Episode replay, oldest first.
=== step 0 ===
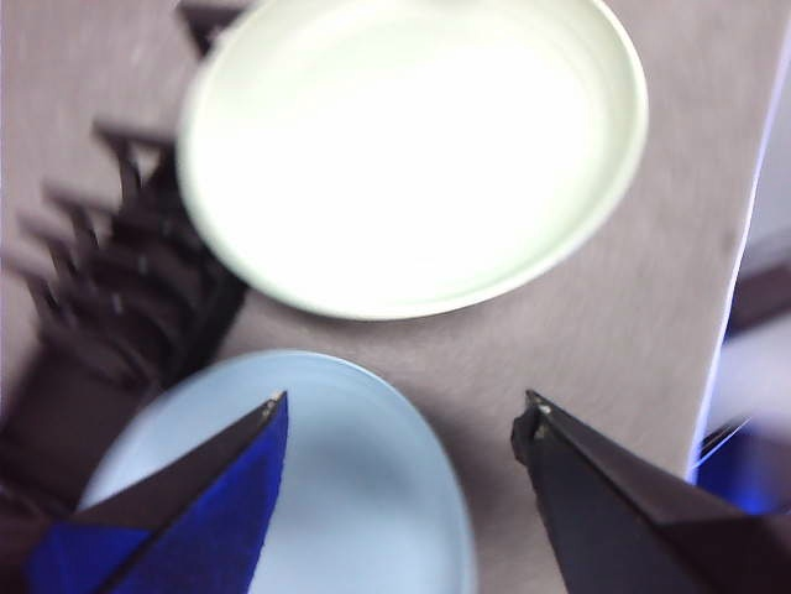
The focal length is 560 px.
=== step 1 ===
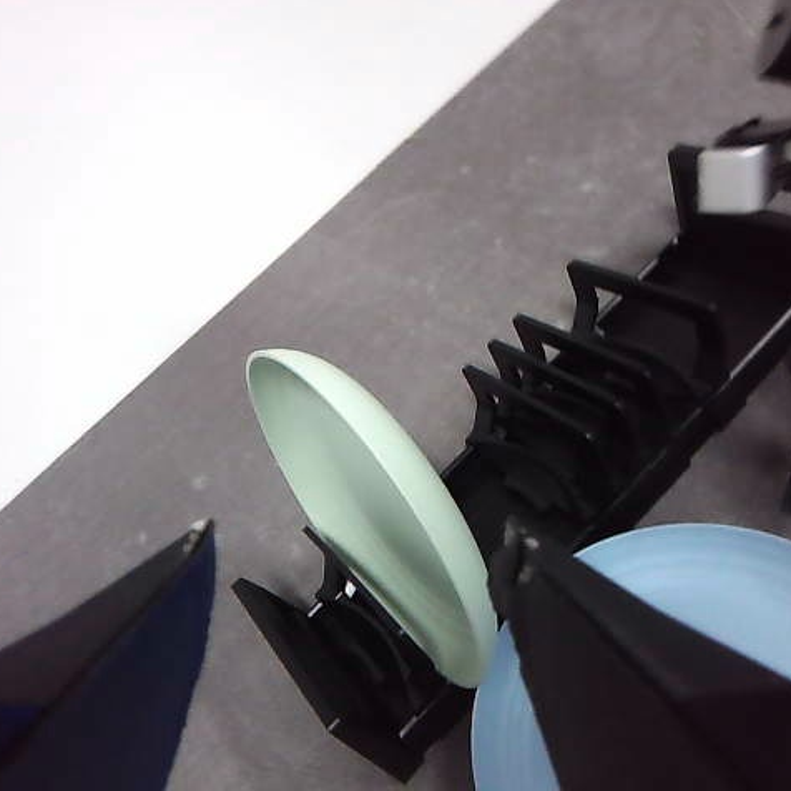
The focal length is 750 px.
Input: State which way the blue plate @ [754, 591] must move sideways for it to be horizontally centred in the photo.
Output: left
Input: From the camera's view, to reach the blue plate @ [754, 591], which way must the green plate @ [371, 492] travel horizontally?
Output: right
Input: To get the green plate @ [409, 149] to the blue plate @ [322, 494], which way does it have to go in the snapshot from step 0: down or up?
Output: down
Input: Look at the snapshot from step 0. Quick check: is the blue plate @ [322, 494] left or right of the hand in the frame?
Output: left
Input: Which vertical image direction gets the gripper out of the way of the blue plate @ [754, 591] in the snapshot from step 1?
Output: up
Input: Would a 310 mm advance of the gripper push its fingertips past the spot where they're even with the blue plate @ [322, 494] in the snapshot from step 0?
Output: yes
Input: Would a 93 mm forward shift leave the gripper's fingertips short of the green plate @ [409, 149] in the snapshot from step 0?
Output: yes
